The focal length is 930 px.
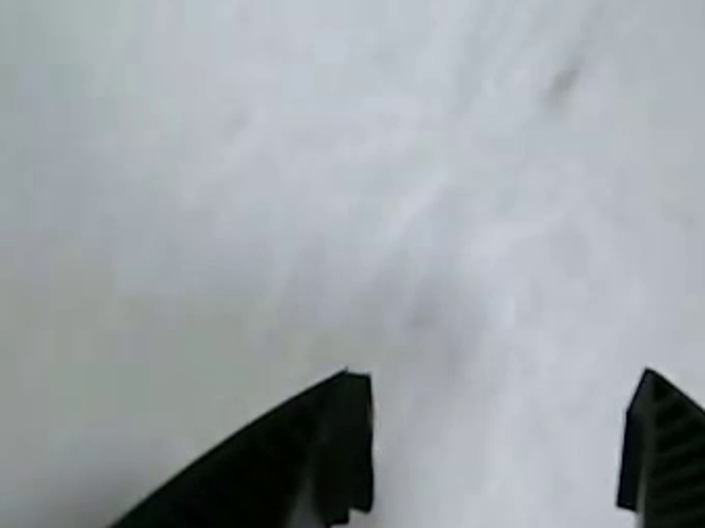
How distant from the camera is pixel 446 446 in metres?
0.164

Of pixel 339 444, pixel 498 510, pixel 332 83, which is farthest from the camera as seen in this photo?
pixel 332 83

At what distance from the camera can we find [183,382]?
17.1 centimetres

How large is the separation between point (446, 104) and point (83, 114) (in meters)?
0.073

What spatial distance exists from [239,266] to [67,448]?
0.144ft

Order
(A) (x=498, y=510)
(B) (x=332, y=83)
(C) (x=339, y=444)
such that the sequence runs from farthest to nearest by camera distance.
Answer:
(B) (x=332, y=83), (A) (x=498, y=510), (C) (x=339, y=444)

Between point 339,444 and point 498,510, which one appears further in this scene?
point 498,510

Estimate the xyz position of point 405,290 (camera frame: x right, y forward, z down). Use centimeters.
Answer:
(1.0, 17.5, 0.5)

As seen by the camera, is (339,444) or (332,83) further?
(332,83)

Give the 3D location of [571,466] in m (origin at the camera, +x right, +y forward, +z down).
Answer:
(0.038, 0.162, 0.036)

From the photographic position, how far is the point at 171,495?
0.345 ft

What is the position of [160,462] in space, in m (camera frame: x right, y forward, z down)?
(-0.033, 0.166, 0.035)

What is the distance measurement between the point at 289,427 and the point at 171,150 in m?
0.086

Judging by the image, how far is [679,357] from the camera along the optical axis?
16.8 cm

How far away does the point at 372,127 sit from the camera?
188 mm

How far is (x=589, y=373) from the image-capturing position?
167mm

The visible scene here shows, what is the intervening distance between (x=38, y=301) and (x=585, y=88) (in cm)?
11.5

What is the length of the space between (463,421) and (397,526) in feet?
0.071

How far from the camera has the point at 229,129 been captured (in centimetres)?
18.9

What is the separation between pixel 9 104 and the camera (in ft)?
0.635

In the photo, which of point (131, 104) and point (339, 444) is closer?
point (339, 444)

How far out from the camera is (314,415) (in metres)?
0.122

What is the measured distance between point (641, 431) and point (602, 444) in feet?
0.160
